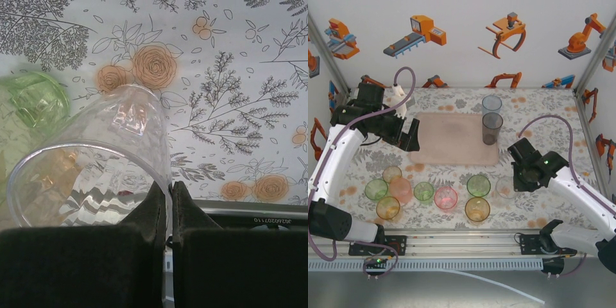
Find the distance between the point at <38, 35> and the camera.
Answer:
Looks like 22.5 cm.
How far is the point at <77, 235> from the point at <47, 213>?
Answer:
13.5 cm
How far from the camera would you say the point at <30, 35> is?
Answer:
The point at <30, 35> sits about 22.5 cm away.
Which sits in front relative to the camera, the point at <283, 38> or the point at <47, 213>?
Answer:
I'd say the point at <47, 213>.
